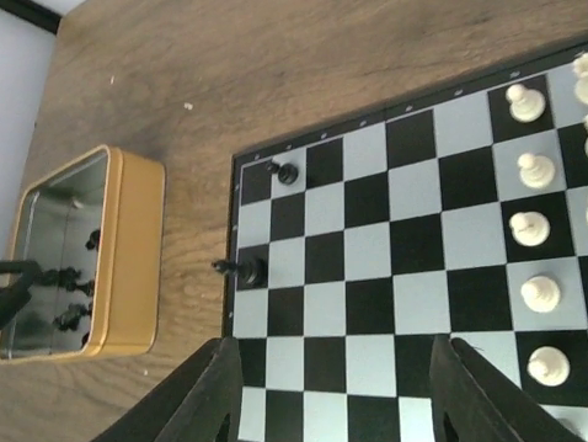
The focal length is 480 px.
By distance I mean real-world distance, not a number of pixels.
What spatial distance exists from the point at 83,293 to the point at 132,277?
0.132 metres

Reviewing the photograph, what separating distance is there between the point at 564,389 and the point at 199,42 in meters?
0.433

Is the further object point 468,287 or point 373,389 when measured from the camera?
point 373,389

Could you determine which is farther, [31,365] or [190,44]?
[31,365]

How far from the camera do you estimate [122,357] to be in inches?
17.86

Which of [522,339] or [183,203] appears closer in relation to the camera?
[522,339]

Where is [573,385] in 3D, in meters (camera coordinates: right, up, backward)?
(0.119, -0.070, -0.199)

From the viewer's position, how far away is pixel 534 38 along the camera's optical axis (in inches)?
10.00

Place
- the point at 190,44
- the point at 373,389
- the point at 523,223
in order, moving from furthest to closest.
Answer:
the point at 190,44 → the point at 373,389 → the point at 523,223

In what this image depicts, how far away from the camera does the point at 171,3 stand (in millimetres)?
539

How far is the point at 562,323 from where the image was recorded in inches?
8.11

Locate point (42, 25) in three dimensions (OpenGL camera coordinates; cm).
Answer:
(-41.6, 32.5, -80.0)

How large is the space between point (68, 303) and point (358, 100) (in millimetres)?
389

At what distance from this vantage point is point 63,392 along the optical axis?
0.509m

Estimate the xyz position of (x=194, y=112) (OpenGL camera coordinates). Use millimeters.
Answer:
(-94, 104, -460)

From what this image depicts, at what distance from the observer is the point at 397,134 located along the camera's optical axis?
0.931ft

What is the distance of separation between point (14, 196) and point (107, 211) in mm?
446

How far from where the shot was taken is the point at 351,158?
0.304 m

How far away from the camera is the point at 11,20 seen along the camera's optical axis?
77.7 centimetres

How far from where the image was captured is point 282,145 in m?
0.349

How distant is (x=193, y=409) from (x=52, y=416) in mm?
528

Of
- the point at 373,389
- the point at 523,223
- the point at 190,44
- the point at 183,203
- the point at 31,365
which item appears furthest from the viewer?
the point at 31,365

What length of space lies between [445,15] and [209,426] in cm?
29.5
